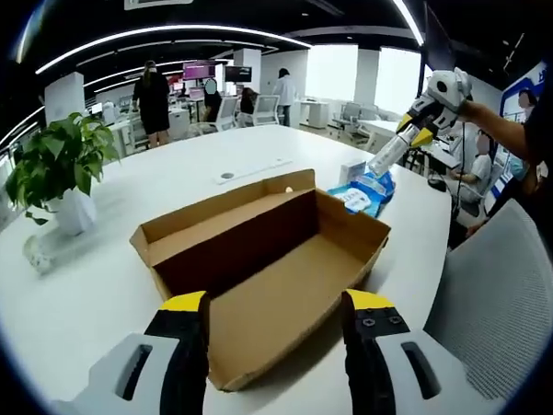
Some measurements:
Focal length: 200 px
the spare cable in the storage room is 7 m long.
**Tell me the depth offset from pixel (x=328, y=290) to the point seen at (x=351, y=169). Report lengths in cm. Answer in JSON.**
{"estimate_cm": 26.4}

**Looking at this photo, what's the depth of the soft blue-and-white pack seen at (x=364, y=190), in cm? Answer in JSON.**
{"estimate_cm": 46.7}

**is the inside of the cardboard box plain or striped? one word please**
plain

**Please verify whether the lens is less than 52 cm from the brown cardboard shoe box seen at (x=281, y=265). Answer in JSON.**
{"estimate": true}

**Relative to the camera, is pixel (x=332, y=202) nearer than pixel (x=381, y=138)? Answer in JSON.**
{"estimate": true}

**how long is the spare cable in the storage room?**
the spare cable is 7 m long.

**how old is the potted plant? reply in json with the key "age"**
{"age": "can't tell from the photo"}

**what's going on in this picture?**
a gripper faces an open cardboard box on a white table in an office, with a leafy plant on the left, another gripper on the right and people in the background.

